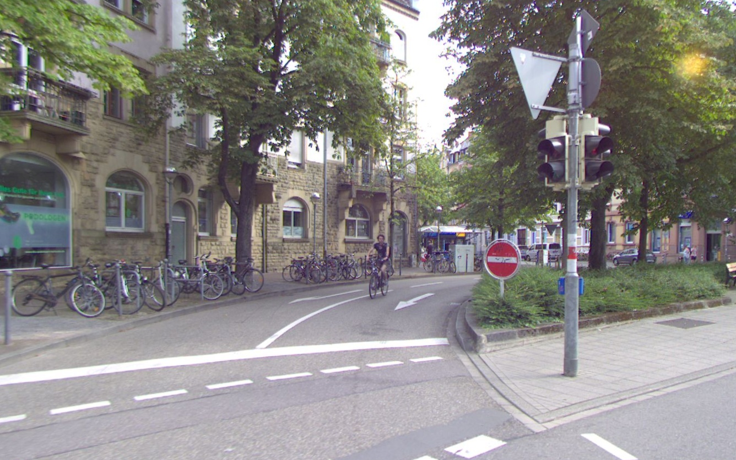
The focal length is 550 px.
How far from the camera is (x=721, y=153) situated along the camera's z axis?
19.6 meters

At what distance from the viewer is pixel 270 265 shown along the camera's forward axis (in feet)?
86.2

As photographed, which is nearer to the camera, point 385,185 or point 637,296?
point 637,296

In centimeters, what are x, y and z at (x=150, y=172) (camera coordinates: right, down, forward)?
(-778, -199, 1974)

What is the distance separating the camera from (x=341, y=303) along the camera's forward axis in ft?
44.4

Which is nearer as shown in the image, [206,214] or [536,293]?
[536,293]

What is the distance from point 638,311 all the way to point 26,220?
15.3 metres

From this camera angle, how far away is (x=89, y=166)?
1721cm

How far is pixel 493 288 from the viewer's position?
31.4 ft

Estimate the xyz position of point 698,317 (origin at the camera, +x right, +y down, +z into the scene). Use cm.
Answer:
(646, 165, 1060)

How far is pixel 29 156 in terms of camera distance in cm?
1548

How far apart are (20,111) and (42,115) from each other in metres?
0.55

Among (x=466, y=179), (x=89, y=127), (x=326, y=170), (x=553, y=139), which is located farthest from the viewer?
(x=466, y=179)

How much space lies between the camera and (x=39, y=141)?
15386 millimetres

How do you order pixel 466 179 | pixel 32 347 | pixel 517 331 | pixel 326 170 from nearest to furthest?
pixel 32 347, pixel 517 331, pixel 326 170, pixel 466 179

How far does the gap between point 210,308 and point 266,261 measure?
1331 centimetres

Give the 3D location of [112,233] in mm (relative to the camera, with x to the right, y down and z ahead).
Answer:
(-8339, 124, 17918)

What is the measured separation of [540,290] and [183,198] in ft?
52.3

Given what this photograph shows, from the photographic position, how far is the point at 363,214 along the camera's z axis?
33.9 metres

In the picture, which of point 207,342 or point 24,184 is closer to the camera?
point 207,342

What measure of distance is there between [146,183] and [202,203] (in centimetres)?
408

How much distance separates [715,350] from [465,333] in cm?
364

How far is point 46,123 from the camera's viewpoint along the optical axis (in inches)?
585
